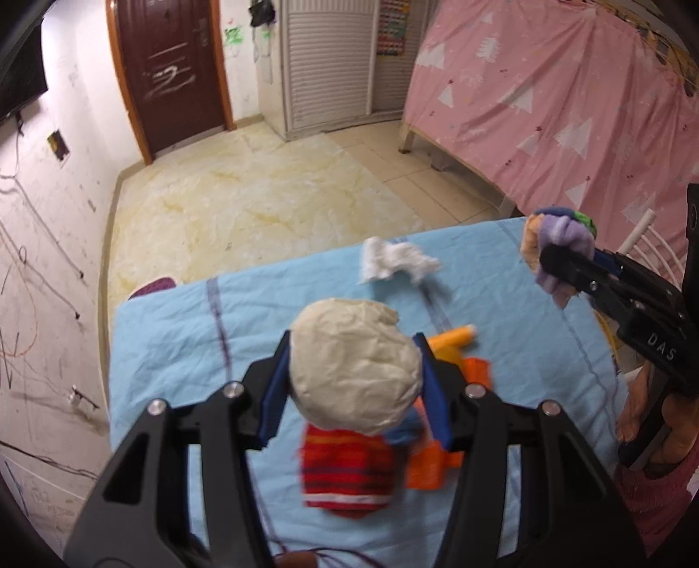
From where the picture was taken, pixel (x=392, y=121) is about 2.19 meters away.
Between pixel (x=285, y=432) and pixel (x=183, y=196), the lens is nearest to pixel (x=285, y=432).
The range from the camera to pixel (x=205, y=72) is 1.48 meters.
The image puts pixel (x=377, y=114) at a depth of 2.09 meters.
